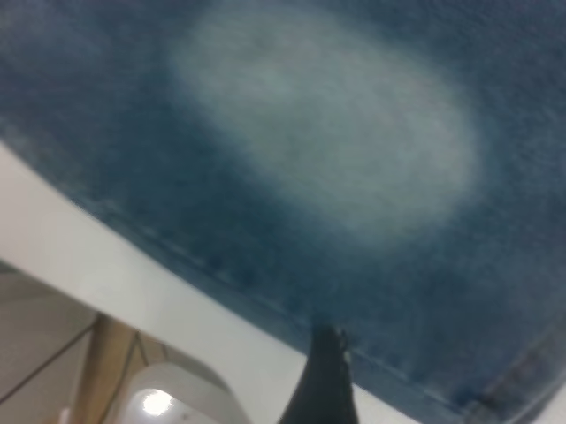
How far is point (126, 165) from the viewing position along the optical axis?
1.044 ft

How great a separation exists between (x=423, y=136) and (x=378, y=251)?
5.9 centimetres

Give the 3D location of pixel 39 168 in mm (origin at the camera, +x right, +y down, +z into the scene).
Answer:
(-150, -31, 341)

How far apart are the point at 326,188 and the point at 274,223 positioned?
0.034 meters

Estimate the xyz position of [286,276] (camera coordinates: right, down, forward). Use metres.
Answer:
(0.005, 0.031, 0.281)

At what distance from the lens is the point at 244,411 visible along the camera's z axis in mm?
290

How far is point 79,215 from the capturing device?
331mm

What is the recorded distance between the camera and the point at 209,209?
0.299 metres

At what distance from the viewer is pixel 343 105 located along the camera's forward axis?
26.9cm

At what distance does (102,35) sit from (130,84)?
0.116 feet

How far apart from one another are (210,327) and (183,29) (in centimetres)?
16.6

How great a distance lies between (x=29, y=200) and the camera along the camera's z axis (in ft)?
1.135

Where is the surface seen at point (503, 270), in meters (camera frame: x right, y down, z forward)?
(0.101, 0.024, 0.242)

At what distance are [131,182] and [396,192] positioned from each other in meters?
0.155

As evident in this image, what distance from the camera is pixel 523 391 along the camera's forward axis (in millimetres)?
239

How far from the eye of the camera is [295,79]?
279 millimetres

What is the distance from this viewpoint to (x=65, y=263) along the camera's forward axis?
0.336 m

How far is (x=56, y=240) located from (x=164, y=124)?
105 millimetres
